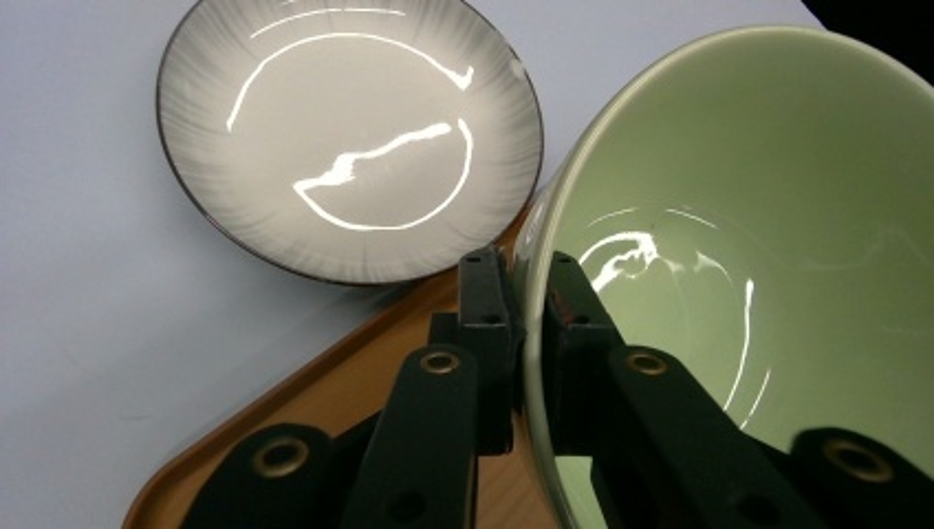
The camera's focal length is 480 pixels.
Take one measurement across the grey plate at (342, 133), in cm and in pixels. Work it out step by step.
True span ≈ 17.7 cm
Opposite edges: (161, 142), (542, 142)
Span in the image = 542 − 161 = 381 px
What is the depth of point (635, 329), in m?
0.170
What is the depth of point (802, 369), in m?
0.170
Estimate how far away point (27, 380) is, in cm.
18.7
